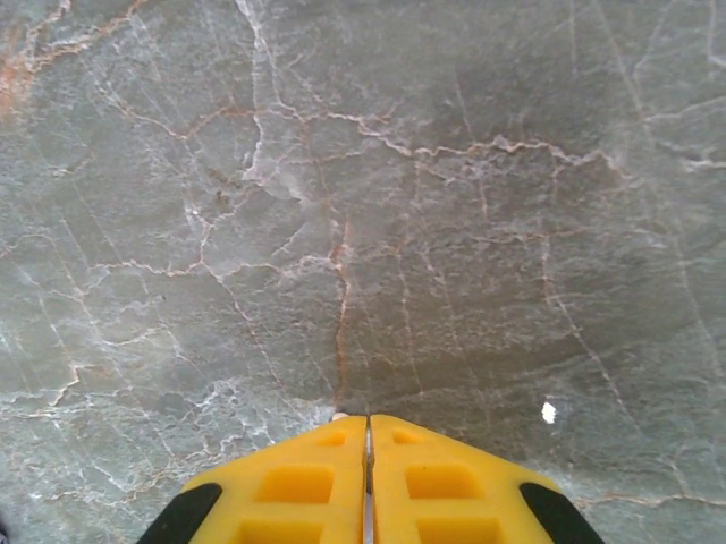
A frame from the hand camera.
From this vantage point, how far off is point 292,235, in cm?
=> Approx. 9.0 cm
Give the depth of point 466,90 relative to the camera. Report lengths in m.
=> Approx. 0.073 m
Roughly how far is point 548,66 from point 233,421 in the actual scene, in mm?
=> Approx. 102 mm
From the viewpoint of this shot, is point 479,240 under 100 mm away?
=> Yes
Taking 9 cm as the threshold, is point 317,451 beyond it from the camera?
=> No
